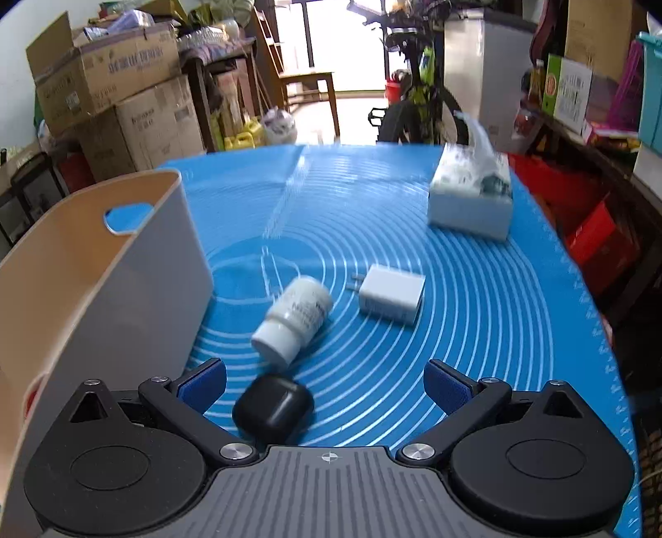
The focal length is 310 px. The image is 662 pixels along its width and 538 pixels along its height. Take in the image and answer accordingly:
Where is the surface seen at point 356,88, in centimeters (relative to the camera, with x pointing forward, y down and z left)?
(256.6, -200.8, -25.6)

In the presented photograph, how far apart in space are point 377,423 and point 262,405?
0.073 meters

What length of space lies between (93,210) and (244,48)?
1.587m

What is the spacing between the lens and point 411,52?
641 millimetres

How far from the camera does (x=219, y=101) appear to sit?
114.5cm

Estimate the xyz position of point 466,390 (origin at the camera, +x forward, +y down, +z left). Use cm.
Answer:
(9.3, 3.3, -4.6)

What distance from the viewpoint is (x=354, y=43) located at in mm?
2216

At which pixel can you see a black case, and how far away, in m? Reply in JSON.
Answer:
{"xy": [271, 407], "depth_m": 0.175}

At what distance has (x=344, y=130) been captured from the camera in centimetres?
186.1

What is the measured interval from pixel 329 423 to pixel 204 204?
0.348m

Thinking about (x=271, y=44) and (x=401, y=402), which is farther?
(x=271, y=44)

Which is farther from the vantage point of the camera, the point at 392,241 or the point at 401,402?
the point at 392,241

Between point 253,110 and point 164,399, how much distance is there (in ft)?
6.490

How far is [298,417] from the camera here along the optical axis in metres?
0.176

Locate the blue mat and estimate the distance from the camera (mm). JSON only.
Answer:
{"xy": [475, 314], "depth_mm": 235}

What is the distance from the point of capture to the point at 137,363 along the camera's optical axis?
15.6 cm

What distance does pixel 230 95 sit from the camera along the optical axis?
127.7 cm

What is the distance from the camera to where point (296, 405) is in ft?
0.579

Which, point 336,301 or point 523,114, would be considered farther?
point 523,114
